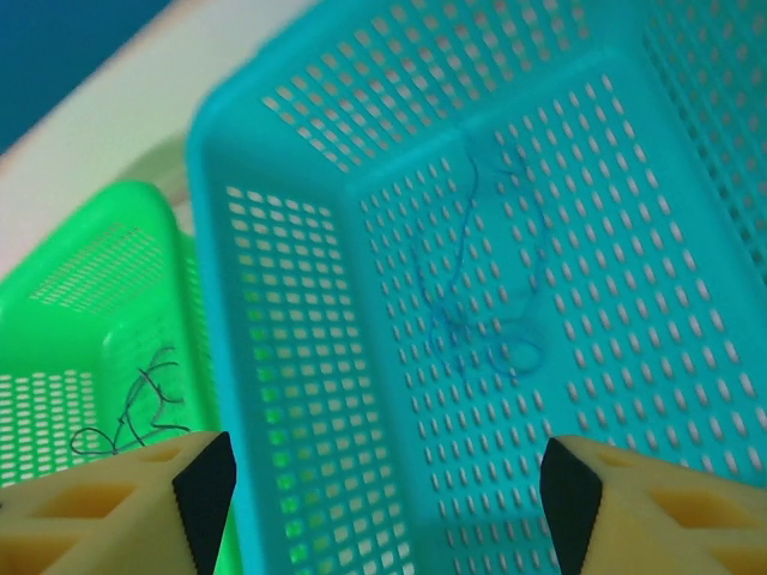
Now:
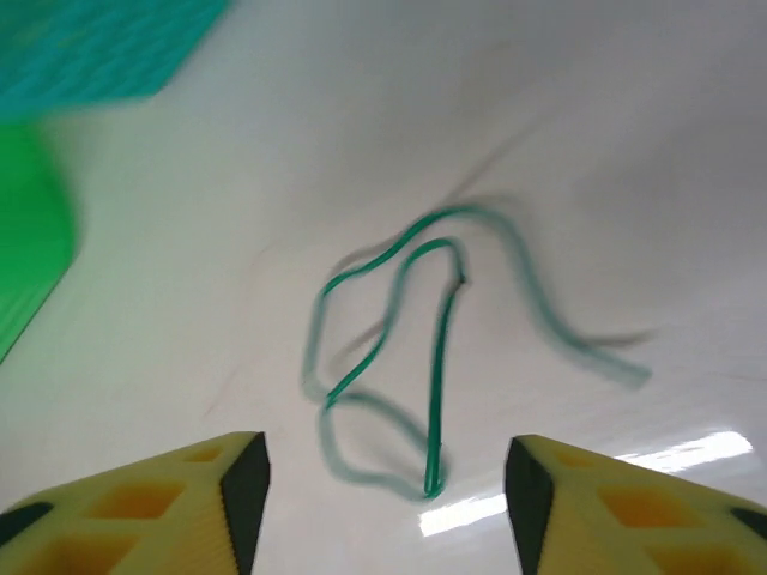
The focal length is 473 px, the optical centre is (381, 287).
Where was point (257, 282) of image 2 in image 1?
out of view
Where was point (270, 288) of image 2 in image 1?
out of view
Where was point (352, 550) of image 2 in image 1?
out of view
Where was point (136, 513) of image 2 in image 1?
on the gripper
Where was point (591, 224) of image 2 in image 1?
out of view
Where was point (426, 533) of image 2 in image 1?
out of view
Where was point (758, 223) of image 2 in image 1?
out of view
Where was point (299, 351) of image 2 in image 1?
out of view
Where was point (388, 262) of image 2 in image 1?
out of view
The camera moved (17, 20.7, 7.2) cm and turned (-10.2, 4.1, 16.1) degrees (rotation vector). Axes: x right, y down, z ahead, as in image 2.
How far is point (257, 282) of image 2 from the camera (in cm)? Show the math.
In image 1: out of view, so can't triangulate
Depth by eye ≈ 20.9 cm
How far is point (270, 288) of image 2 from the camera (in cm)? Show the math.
In image 1: out of view, so can't triangulate
Depth by eye ≈ 20.6 cm
